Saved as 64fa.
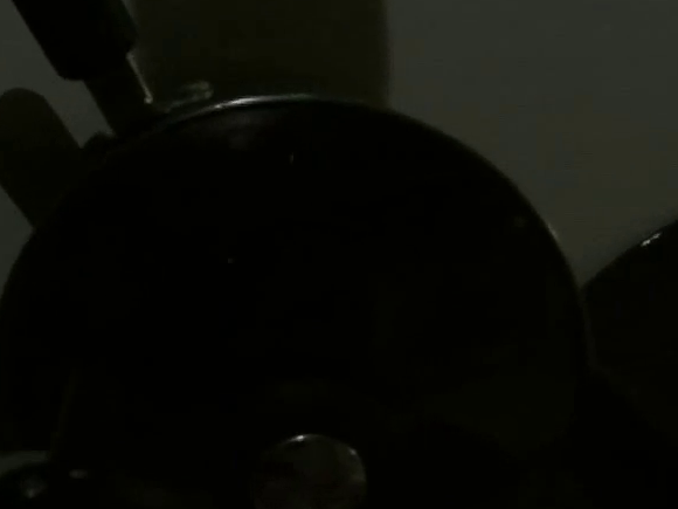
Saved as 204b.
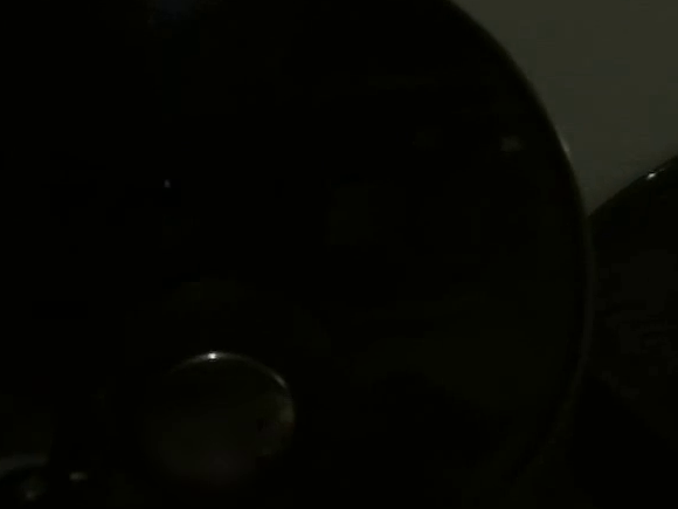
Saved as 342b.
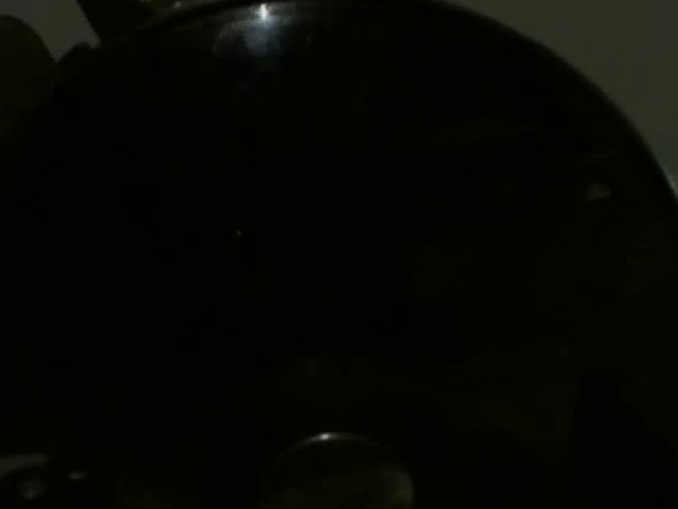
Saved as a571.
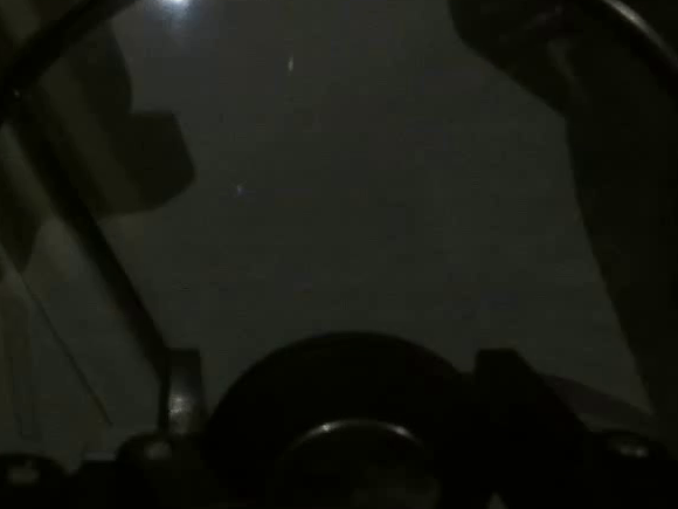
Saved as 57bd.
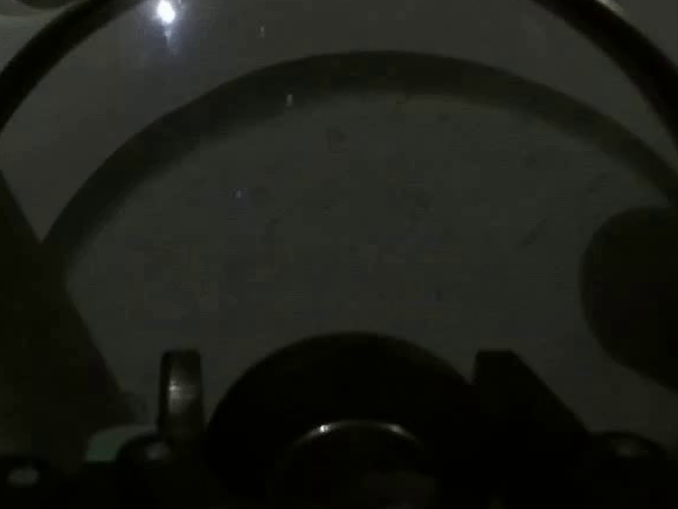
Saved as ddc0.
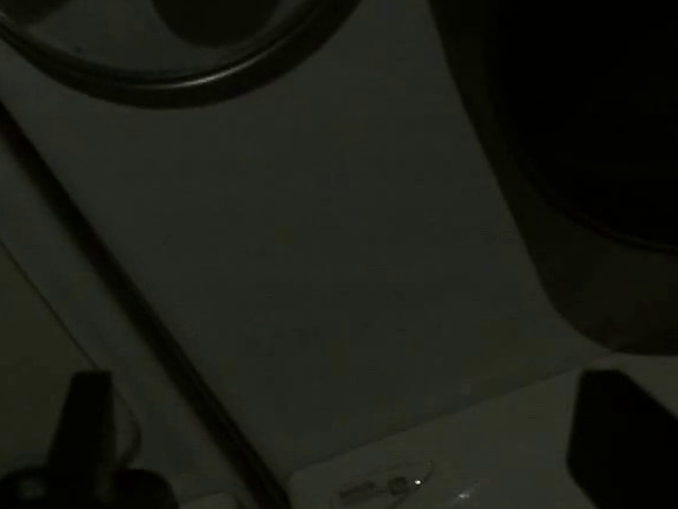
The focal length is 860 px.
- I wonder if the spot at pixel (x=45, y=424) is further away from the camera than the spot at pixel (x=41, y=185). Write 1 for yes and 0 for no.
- 1
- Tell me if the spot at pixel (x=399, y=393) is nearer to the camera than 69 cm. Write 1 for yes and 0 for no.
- 1
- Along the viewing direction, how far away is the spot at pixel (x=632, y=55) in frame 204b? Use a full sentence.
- Measured from the camera, the spot at pixel (x=632, y=55) in frame 204b is 33.3 cm away.
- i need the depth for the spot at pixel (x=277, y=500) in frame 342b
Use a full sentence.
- The range from the camera to the spot at pixel (x=277, y=500) in frame 342b is 16.7 cm.
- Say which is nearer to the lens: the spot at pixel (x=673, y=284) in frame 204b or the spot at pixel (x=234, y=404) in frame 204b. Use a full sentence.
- In the depth comparison of the spot at pixel (x=673, y=284) in frame 204b and the spot at pixel (x=234, y=404) in frame 204b, the closer one is the spot at pixel (x=234, y=404) in frame 204b.
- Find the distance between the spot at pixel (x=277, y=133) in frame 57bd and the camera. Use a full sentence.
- Seen from the camera, the spot at pixel (x=277, y=133) in frame 57bd lies at a depth of 21.6 cm.
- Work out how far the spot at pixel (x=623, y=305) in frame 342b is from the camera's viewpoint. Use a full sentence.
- The distance between the lens and the spot at pixel (x=623, y=305) in frame 342b is 20.7 cm.
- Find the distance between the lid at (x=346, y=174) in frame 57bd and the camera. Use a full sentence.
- The camera sees the lid at (x=346, y=174) in frame 57bd at a depth of 21.8 cm.
